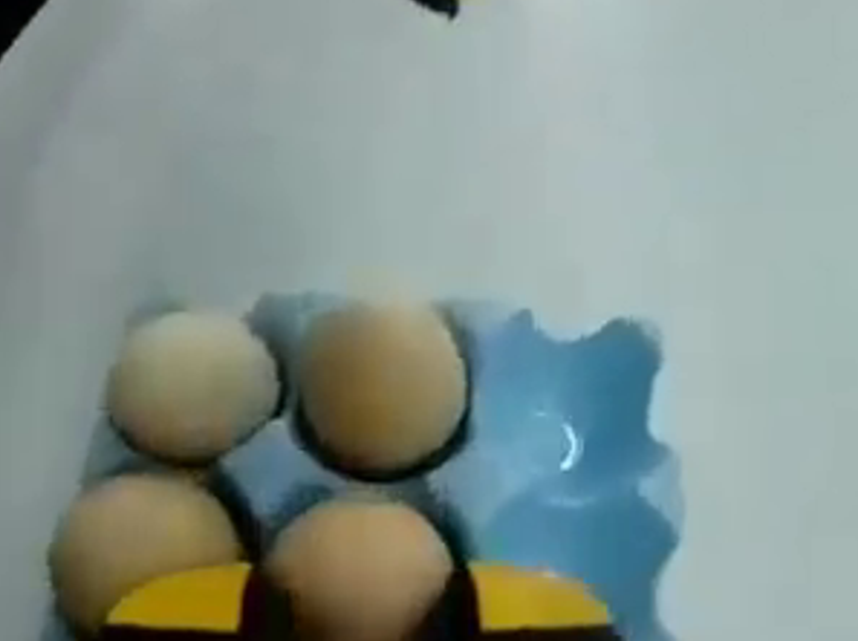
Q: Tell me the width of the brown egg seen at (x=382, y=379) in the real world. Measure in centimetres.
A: 3.9cm.
